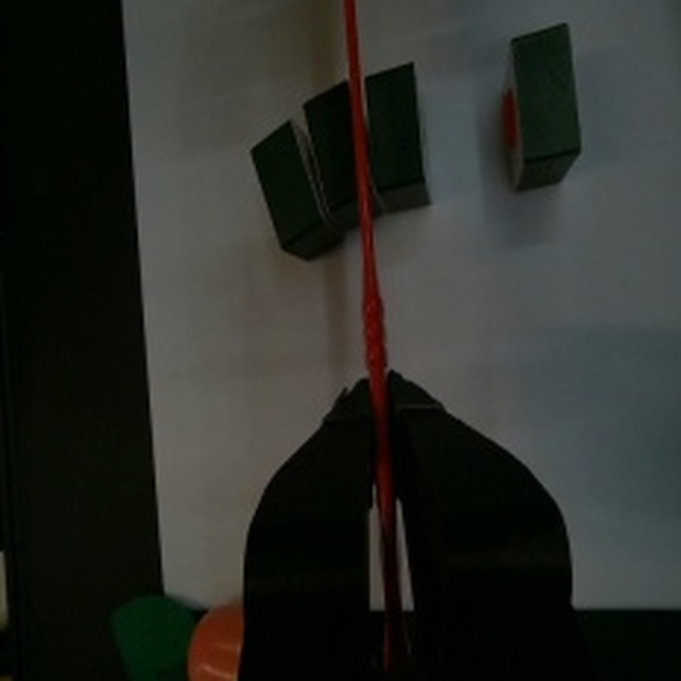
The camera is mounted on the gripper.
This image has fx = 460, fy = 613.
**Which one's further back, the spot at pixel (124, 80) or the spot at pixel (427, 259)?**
spot at pixel (124, 80)

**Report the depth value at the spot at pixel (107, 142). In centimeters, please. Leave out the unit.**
27.1

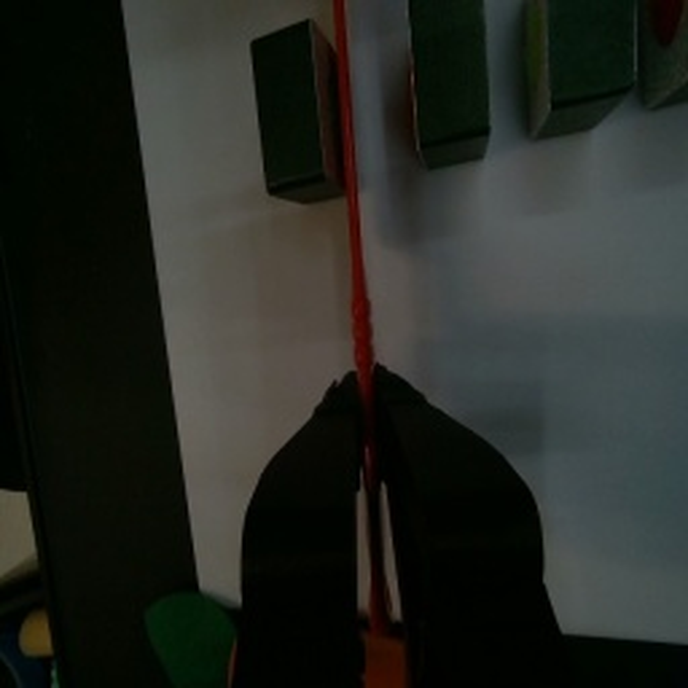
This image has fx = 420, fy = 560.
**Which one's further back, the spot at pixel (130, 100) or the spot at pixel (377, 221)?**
spot at pixel (130, 100)

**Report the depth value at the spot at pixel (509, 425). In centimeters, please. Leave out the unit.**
16.5

